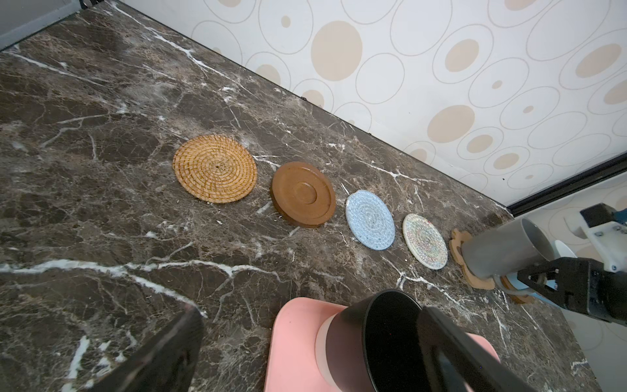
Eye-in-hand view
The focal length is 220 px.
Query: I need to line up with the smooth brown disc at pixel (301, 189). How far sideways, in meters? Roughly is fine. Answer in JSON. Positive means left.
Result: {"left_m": 0.01}
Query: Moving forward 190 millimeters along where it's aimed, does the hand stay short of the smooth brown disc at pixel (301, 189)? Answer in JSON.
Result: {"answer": true}
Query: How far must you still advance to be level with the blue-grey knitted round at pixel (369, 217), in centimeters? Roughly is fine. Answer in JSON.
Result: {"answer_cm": 27}
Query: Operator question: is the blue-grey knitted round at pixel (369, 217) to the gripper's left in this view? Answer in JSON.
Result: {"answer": false}
